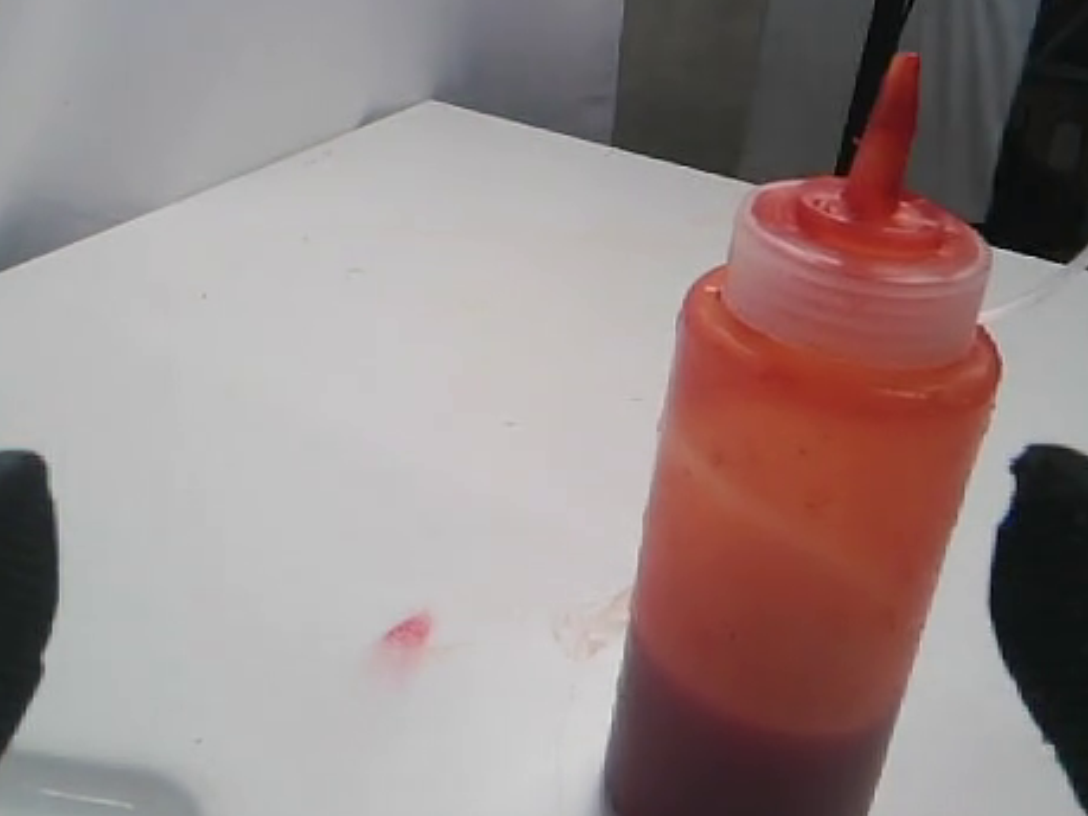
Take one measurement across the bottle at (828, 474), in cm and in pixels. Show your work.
Actual size ≈ 6.9 cm
Opposite edges: (656, 445), (962, 498)
Size in pixels = √((962 − 656)² + (498 − 445)²) = 311 px
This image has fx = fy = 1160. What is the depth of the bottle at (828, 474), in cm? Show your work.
Depth = focal length × actual size ÷ size in pixels = 1160 × 6.9 ÷ 311 = 25.7 cm
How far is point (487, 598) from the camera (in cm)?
39.8
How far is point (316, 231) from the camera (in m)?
0.65
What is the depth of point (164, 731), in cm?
33.9
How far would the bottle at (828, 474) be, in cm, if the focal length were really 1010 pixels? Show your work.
Depth = focal length × actual size ÷ size in pixels = 1010 × 6.9 ÷ 311 = 22.4 cm
